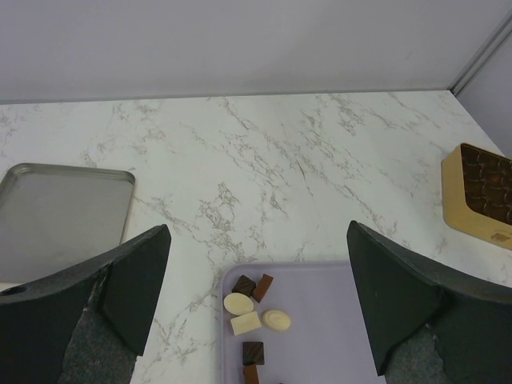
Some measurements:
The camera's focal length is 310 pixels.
Q: How far to the left or right of where the gripper is pointing is the chocolate at 253,350?
A: 0.7 centimetres to the left
Q: tool tip to the lilac tray at 324,350, distance please
(A) 16.6 centimetres (B) 33.6 centimetres
A: (B)
Q: Which side of the fingers is the metal tray at 65,214 on, and how far over?
(A) 28.6 centimetres to the left (B) 28.6 centimetres to the right
A: (A)
Q: What is the depth gap between the gripper fingertips and the chocolate at 253,350, along the approach direction only?
(A) 1.6 centimetres (B) 3.5 centimetres
A: (A)
